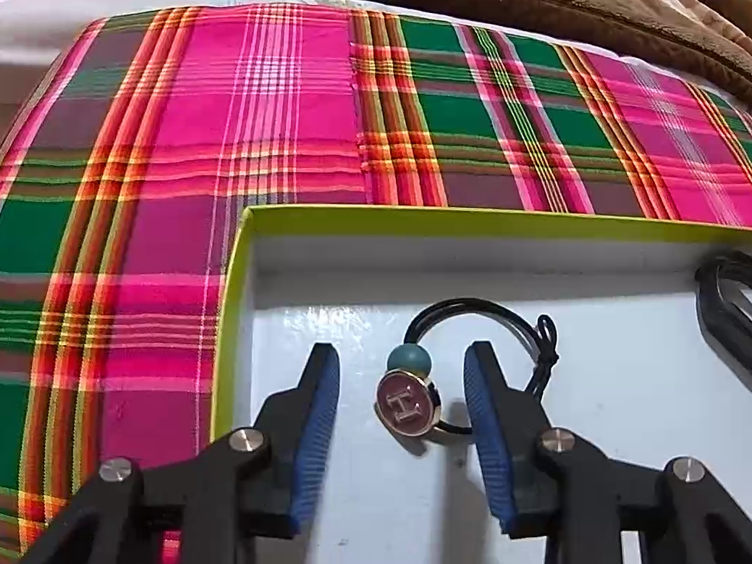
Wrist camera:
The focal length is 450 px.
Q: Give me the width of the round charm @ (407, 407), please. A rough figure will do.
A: Maybe 0.02 m.
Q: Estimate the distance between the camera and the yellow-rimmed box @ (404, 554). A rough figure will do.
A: The camera is 0.10 m from the yellow-rimmed box @ (404, 554).
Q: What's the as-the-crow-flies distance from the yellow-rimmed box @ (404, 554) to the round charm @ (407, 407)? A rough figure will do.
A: That's roughly 0.05 m.
